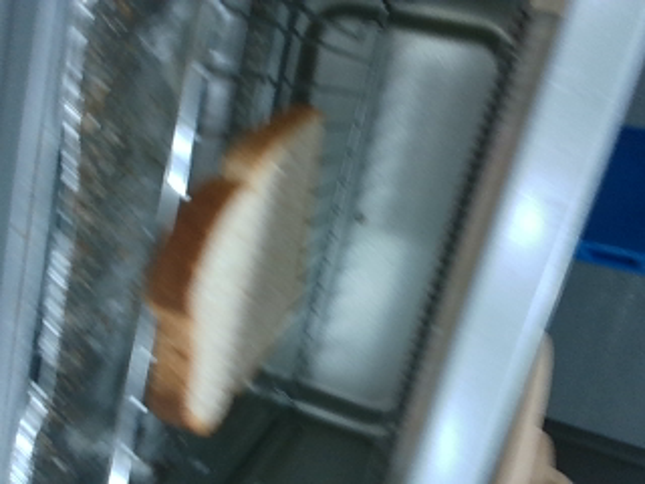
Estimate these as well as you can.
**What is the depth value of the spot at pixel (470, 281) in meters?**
0.18 m.

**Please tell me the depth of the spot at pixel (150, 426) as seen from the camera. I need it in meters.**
0.32 m.

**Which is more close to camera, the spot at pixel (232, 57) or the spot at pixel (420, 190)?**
The spot at pixel (232, 57).

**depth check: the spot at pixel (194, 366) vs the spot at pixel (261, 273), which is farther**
The spot at pixel (261, 273).

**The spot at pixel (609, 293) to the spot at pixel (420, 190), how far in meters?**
0.20 m.

